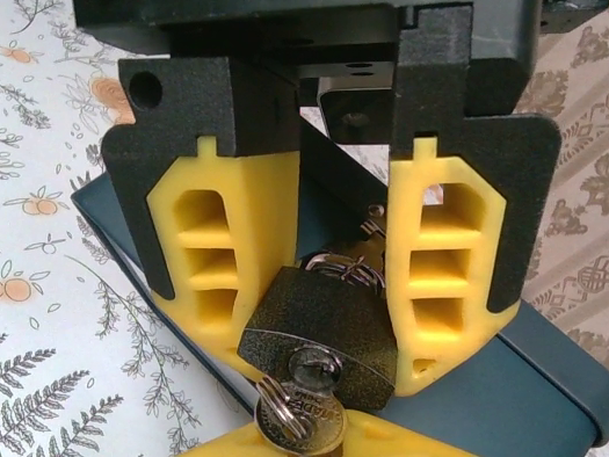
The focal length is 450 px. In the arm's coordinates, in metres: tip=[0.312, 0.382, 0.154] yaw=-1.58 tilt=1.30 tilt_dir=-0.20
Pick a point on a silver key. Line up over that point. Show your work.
Silver key: pixel (302, 422)
Where the gripper would land: (313, 434)
Error right in the picture: about -0.009 m
Error up in the picture: about -0.005 m (as if seen from straight overhead; perspective puts the point's pixel above the landing spot)
Picture right, in the arm's axes = (cos(yaw), sin(yaw)) = (cos(-1.58), sin(-1.58)) = (-0.009, -1.000)
Picture up, in the arm's axes = (-sin(yaw), cos(yaw)) = (1.000, -0.009)
Move = error right * picture right + error up * picture up = -0.009 * (-0.009, -1.000) + (-0.005) * (1.000, -0.009) = (-0.005, 0.009) m
Target = tip + move = (0.312, 0.382) + (-0.005, 0.009) = (0.307, 0.391) m
Distance to move = sqrt((-0.005)^2 + 0.009^2) = 0.010 m
Lined up before the move (within 0.02 m)? 0.010 < 0.02, so yes
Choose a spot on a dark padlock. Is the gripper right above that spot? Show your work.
Dark padlock: pixel (316, 345)
Where the gripper would land: (313, 434)
Error right in the picture: about -0.010 m
Error up in the picture: about 0.009 m
Picture right, in the arm's axes = (cos(yaw), sin(yaw)) = (cos(-1.58), sin(-1.58)) = (-0.009, -1.000)
Picture up, in the arm's axes = (-sin(yaw), cos(yaw)) = (1.000, -0.009)
Move = error right * picture right + error up * picture up = -0.010 * (-0.009, -1.000) + 0.009 * (1.000, -0.009) = (0.009, 0.010) m
Target = tip + move = (0.312, 0.382) + (0.009, 0.010) = (0.321, 0.392) m
Distance to move = sqrt(0.009^2 + 0.010^2) = 0.013 m
Lined up (within 0.02 m)? 0.013 < 0.02, so yes
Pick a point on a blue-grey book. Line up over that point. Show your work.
Blue-grey book: pixel (513, 384)
Where the gripper would land: (313, 434)
Error right in the picture: about 0.058 m
Error up in the picture: about 0.023 m
Picture right, in the arm's axes = (cos(yaw), sin(yaw)) = (cos(-1.58), sin(-1.58)) = (-0.009, -1.000)
Picture up, in the arm's axes = (-sin(yaw), cos(yaw)) = (1.000, -0.009)
Move = error right * picture right + error up * picture up = 0.058 * (-0.009, -1.000) + 0.023 * (1.000, -0.009) = (0.022, -0.058) m
Target = tip + move = (0.312, 0.382) + (0.022, -0.058) = (0.334, 0.324) m
Distance to move = sqrt(0.022^2 + (-0.058)^2) = 0.062 m
Lined up before the move (within 0.02 m)? 0.062 >= 0.02, so no
